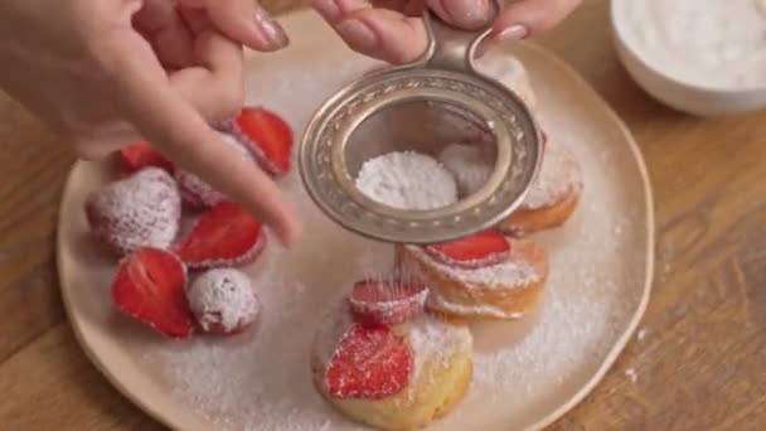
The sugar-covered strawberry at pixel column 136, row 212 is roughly 3.3 centimeters across.
